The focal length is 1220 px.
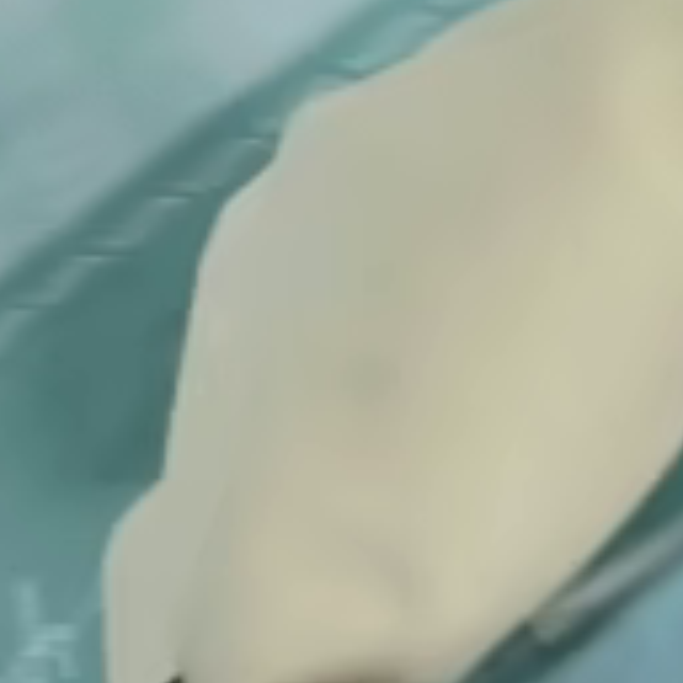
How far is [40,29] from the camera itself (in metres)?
0.490

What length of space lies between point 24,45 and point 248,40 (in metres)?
0.091

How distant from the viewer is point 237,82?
18.82 inches

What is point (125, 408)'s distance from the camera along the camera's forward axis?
0.484 metres

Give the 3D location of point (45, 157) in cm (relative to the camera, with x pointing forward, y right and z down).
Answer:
(48.9, -11.8, -7.4)

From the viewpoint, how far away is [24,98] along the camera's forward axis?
0.491 metres

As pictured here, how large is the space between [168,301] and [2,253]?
0.239ft

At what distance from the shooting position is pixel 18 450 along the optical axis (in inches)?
19.34

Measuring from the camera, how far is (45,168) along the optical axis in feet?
1.605

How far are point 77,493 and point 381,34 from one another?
213mm

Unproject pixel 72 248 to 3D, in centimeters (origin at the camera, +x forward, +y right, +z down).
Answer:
(48.8, -10.8, -3.8)

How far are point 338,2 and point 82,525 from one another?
0.226 m

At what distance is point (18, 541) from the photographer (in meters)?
0.490

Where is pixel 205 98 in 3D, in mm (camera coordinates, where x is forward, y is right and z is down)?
(480, -53, -93)

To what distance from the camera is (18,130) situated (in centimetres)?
49.1

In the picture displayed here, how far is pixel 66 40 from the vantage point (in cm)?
48.8

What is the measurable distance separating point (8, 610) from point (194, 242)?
0.170 metres

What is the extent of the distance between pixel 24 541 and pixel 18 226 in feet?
0.421
